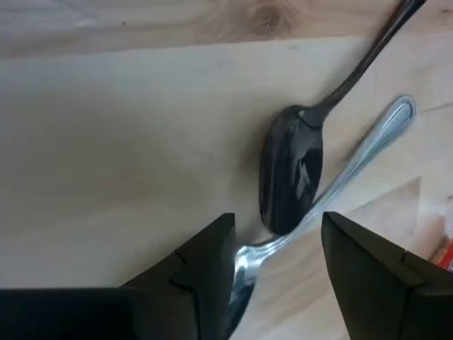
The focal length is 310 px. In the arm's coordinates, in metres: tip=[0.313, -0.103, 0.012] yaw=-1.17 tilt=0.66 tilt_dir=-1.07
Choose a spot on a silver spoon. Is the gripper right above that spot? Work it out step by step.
Silver spoon: pixel (358, 155)
Going straight down, the gripper lands at: (250, 208)
Gap right in the picture: about 0.064 m
Gap up in the picture: about 0.014 m
Picture right, in the arm's axes = (cos(yaw), sin(yaw)) = (cos(-1.17), sin(-1.17)) = (0.390, -0.921)
Picture up, in the arm's axes = (-sin(yaw), cos(yaw)) = (0.921, 0.390)
Move = gap right * picture right + gap up * picture up = 0.064 * (0.390, -0.921) + 0.014 * (0.921, 0.390) = (0.038, -0.053) m
Goal = tip + move = (0.313, -0.103) + (0.038, -0.053) = (0.351, -0.156) m
Length of the move = sqrt(0.038^2 + (-0.053)^2) = 0.065 m
Lined up (within 0.02 m)? 0.065 >= 0.02, so no
